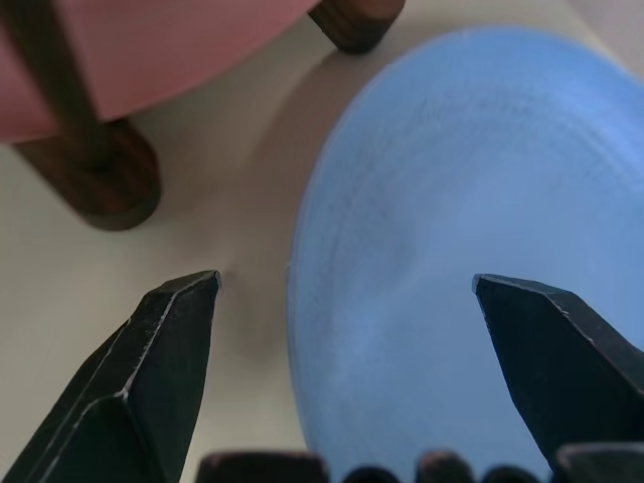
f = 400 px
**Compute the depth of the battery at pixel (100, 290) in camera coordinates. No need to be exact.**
No battery visible

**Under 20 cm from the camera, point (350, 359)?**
Yes

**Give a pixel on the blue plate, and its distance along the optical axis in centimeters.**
(473, 231), 14 cm

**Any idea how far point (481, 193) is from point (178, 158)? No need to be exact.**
10 cm

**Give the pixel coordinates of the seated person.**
No seated person in this image

